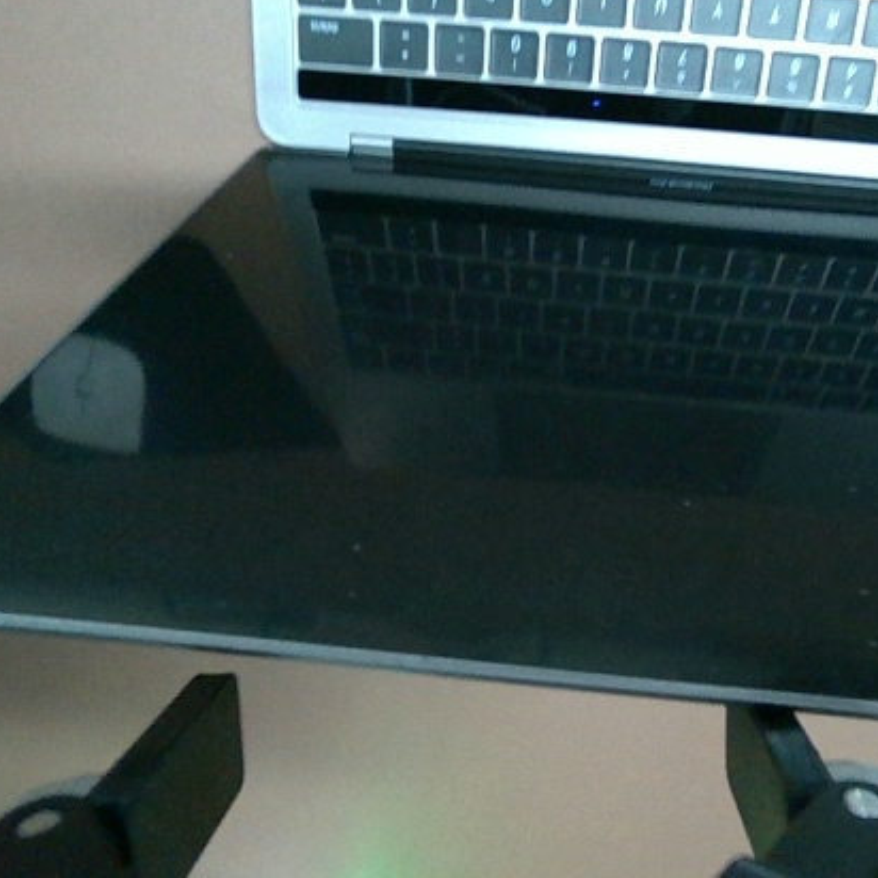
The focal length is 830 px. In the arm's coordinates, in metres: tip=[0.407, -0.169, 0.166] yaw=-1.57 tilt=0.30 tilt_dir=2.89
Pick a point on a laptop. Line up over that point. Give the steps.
Laptop: at (857, 35)
Going straight down, the gripper lands at: (544, 376)
Error right in the image ≈ 0.105 m
Error up in the image ≈ 0.121 m
Image right, in the arm's axes = (cos(yaw), sin(yaw)) = (cos(-1.57), sin(-1.57)) = (0.001, -1.000)
Image up, in the arm's axes = (-sin(yaw), cos(yaw)) = (1.000, 0.001)
Move = error right × image right + error up × image up = 0.105 × (0.001, -1.000) + 0.121 × (1.000, 0.001) = (0.121, -0.105) m
Goal = tip + move = (0.407, -0.169) + (0.121, -0.105) = (0.528, -0.274) m
Distance to move = √(0.121² + (-0.105)²) = 0.160 m
Lined up to begin with (within 0.02 m)? 0.160 ≥ 0.02, so no
